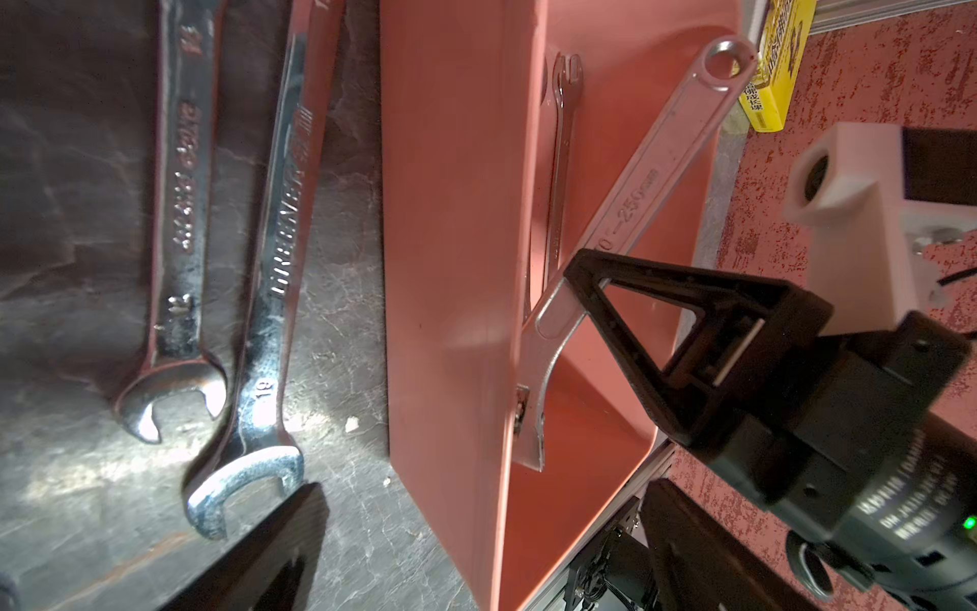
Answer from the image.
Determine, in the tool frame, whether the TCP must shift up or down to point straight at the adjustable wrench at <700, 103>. up
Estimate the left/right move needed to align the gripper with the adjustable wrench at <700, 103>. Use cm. 9.3 right
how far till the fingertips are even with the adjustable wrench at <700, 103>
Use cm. 10.5
